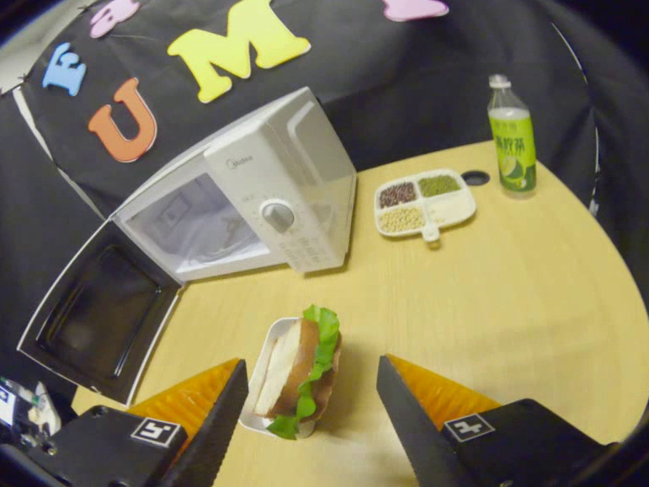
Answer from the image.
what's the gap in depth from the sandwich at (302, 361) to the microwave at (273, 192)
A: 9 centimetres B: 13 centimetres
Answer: B
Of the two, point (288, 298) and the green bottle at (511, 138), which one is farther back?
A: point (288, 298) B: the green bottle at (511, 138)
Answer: A
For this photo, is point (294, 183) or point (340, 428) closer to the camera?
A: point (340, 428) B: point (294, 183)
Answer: A
